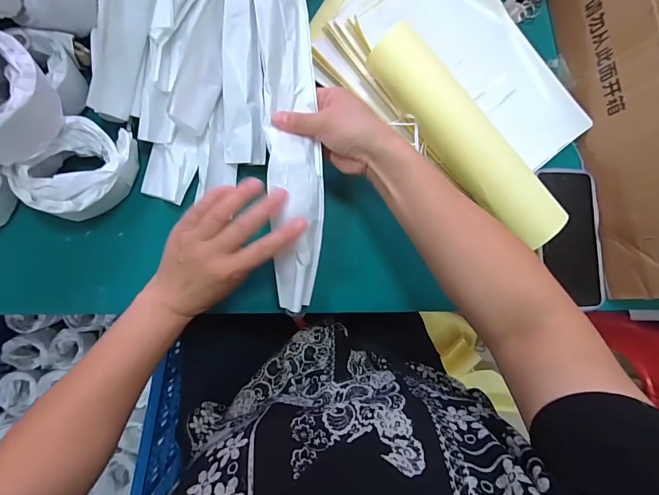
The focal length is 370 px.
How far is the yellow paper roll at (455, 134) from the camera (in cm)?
40.5
